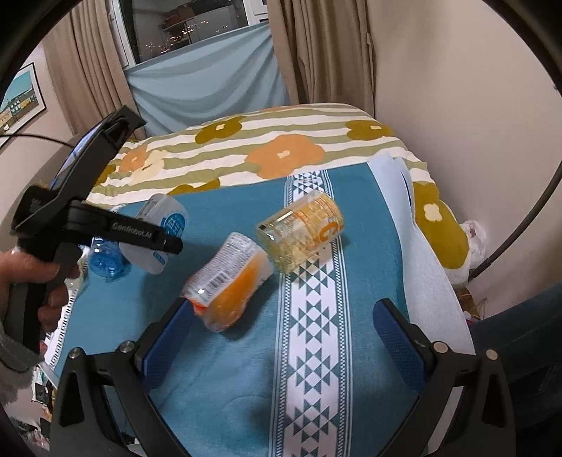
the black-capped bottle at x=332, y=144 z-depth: not in the image
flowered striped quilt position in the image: x=263, y=144
